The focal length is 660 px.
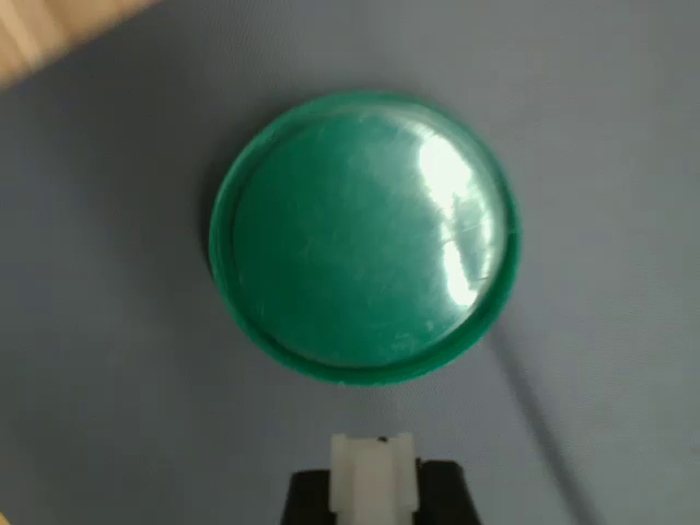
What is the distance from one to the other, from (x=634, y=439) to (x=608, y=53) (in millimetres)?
121

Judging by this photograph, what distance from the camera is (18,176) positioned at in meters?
0.19

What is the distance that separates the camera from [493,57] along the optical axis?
180 millimetres

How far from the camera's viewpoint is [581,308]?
20.2cm

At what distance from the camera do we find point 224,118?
185 millimetres

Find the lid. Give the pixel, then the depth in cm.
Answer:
[362,235], 19.1 cm

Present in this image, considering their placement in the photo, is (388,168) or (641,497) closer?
(388,168)

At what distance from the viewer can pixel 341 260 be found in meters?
0.19

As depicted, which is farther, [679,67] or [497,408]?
[497,408]

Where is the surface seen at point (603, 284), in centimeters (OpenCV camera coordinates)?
(7.5, 0.6, 20.0)

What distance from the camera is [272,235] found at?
0.19 metres

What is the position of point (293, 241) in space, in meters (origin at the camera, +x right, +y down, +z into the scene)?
(-0.017, -0.006, 0.192)

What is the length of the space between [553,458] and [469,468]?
0.090 ft

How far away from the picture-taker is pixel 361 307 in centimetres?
19.8

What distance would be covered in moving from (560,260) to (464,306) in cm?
3.1

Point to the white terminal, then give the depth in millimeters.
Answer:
(374,470), 106 millimeters

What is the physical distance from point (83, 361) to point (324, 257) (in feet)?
0.27

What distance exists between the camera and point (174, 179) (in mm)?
190
